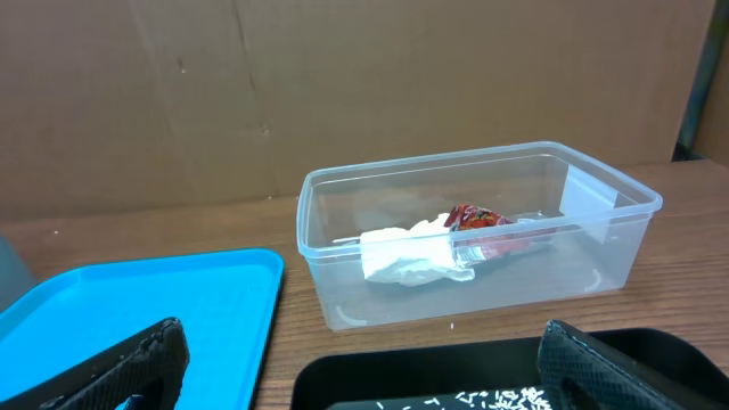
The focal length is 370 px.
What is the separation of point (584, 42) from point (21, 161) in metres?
0.924

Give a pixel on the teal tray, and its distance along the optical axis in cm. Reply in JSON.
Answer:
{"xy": [136, 309], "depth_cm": 40.5}

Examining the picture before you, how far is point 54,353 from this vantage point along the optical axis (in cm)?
35.7

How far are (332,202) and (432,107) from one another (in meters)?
0.239

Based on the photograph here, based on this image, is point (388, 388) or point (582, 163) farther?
point (582, 163)

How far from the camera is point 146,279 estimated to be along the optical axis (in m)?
0.453

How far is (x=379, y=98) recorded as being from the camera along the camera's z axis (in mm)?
573

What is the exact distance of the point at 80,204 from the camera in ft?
2.160

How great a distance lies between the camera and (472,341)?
0.321m

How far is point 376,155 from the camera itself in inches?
24.21

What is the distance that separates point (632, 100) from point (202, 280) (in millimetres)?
680

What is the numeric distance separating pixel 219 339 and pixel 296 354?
8.1cm

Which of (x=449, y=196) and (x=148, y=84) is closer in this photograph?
(x=449, y=196)

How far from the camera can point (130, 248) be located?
537 mm

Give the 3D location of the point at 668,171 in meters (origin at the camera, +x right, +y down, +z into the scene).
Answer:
(0.487, -0.051, 0.580)

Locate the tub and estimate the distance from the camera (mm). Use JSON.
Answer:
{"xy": [615, 194], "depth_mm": 360}

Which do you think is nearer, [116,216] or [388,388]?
[388,388]

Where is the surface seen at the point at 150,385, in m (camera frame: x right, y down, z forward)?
(-0.046, 0.040, 0.081)

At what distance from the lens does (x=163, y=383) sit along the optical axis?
0.280 ft

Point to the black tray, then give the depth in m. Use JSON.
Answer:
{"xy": [457, 375], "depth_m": 0.270}
